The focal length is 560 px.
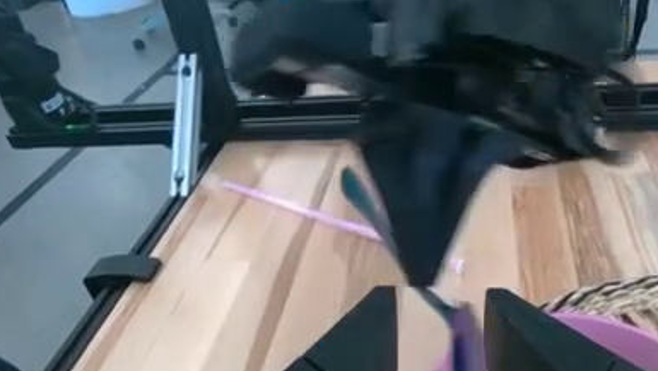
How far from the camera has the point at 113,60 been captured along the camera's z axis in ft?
10.888

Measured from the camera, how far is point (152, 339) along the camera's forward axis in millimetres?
429

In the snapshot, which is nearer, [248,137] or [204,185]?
[204,185]

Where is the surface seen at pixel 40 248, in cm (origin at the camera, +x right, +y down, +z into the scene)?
(-100.1, 22.5, 203.4)

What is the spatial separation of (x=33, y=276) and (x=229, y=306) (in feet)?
5.652

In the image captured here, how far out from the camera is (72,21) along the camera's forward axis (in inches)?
166.92

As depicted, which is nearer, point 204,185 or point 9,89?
point 204,185

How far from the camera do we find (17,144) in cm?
74.6

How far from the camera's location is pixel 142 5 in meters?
4.050

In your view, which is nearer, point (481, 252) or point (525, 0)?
point (525, 0)

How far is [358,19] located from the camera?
0.238 m

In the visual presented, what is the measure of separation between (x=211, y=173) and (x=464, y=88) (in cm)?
43.5

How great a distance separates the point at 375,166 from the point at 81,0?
4333 millimetres

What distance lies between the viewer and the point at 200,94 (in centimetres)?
64.4

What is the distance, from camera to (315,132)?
2.141ft

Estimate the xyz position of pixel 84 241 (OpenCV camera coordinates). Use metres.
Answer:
(-0.848, 0.201, 2.027)

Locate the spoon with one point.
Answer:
[460, 363]

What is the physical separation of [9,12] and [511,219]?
59.9 centimetres
